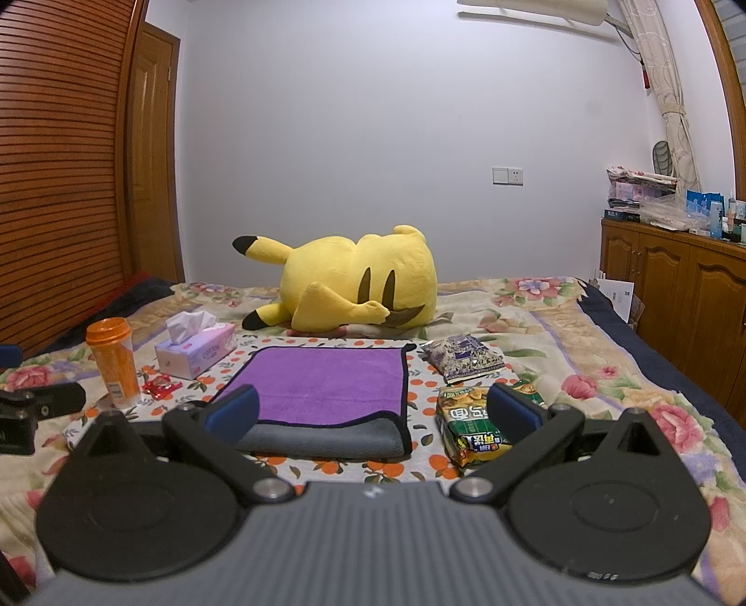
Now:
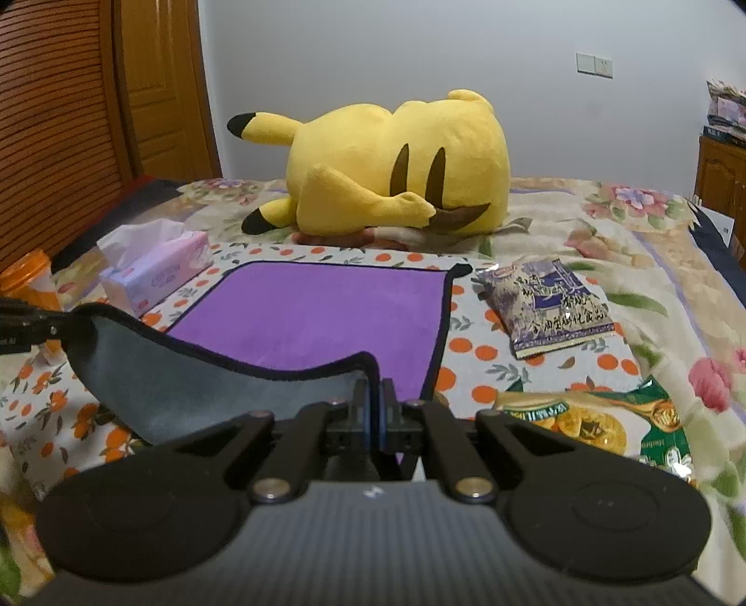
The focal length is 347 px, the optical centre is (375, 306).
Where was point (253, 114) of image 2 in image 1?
[255, 238]
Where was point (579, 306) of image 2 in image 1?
[481, 356]
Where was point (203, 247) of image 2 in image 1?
[232, 335]
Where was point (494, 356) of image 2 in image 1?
[436, 384]
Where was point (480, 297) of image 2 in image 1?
[424, 360]
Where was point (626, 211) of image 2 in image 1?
[526, 297]
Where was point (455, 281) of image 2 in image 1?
[407, 353]
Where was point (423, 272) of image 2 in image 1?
[387, 349]
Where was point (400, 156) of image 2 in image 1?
[364, 276]
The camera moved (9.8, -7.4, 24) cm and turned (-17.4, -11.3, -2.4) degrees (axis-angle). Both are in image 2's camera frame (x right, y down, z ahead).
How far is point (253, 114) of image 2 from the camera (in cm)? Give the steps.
Match in image 1: (255, 238)
Lens distortion: too large to triangulate
Estimated depth ≈ 55.7 cm
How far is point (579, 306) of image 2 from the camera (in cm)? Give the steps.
Match in image 1: (481, 356)
Lens distortion: too large to triangulate
Estimated depth ≈ 29.4 cm
